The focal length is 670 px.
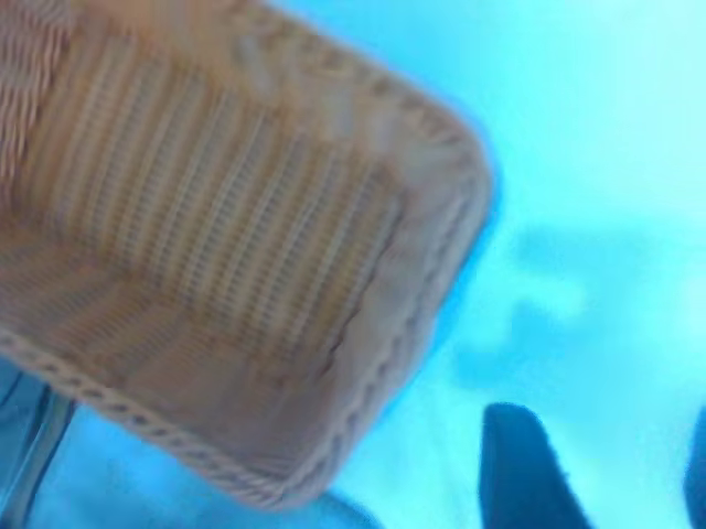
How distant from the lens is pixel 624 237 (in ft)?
1.266

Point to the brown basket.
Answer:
(221, 274)

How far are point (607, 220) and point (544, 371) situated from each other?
0.095 m

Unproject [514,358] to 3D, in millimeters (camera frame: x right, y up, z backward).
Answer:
(100, -53, -401)

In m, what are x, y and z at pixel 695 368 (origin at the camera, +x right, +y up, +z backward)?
(0.195, -0.055, -0.378)

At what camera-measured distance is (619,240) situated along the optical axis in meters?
0.386

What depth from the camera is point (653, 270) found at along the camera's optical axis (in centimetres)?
38.3

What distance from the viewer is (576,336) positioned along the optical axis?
39.3 centimetres

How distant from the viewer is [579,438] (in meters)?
0.396

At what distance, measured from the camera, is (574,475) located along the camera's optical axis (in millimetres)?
398

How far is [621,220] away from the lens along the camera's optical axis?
1.266ft

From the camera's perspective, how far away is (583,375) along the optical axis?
394 millimetres
